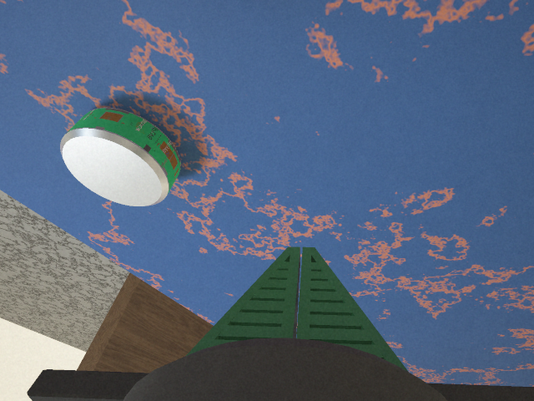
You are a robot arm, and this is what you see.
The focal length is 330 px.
How far am I from the can at (121, 157), measured at the fingertips in m? Just the number.
0.194
For this image, determine the depth of the spot at (474, 327). (in m) Just the number.
0.462
how far do I still have to push forward to be even with the spot at (506, 258)
(in m) Just the number.
0.167
does the tool need to go right to center on the spot at (506, 258)
(Y/N)
Y
